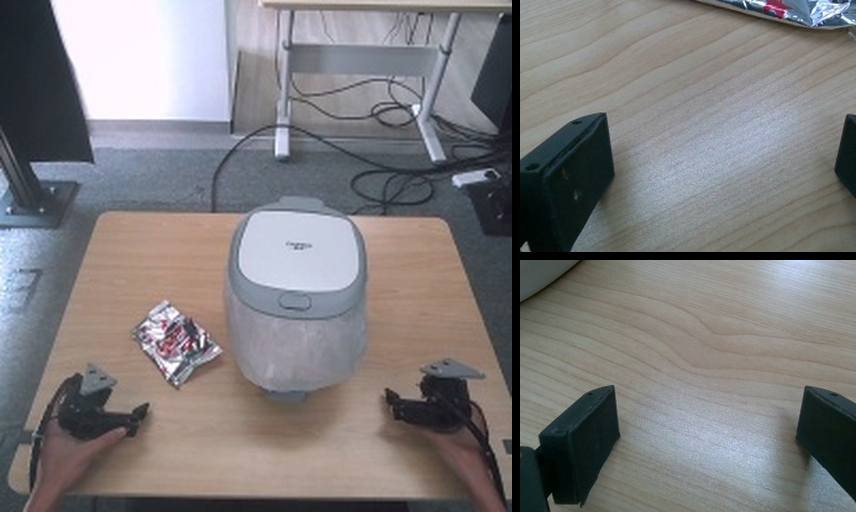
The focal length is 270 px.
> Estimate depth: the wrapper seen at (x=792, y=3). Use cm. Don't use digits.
thirteen centimetres
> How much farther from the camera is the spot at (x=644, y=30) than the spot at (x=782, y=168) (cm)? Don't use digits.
three centimetres
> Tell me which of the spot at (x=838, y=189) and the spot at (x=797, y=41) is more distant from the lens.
the spot at (x=797, y=41)
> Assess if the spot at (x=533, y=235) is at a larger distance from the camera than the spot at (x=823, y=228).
no
